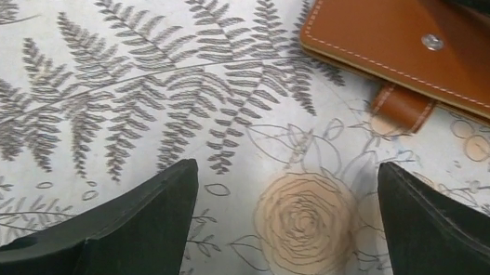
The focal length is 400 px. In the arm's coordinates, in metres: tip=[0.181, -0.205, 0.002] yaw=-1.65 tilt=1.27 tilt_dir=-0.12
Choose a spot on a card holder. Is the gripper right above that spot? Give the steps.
Card holder: at (447, 58)
Going straight down, the gripper lands at: (287, 176)
Offset right in the picture ≈ 0.063 m
Offset up in the picture ≈ 0.045 m
Picture right, in the arm's axes = (cos(yaw), sin(yaw)) = (cos(-1.65), sin(-1.65)) = (-0.079, -0.997)
Picture up, in the arm's axes = (-sin(yaw), cos(yaw)) = (0.997, -0.079)
Move = offset right × picture right + offset up × picture up = 0.063 × (-0.079, -0.997) + 0.045 × (0.997, -0.079) = (0.040, -0.066) m
Target = tip + move = (0.181, -0.205) + (0.040, -0.066) = (0.221, -0.271) m
Distance to move = √(0.040² + (-0.066)²) = 0.077 m
Lined up (within 0.02 m)? 0.077 ≥ 0.02, so no
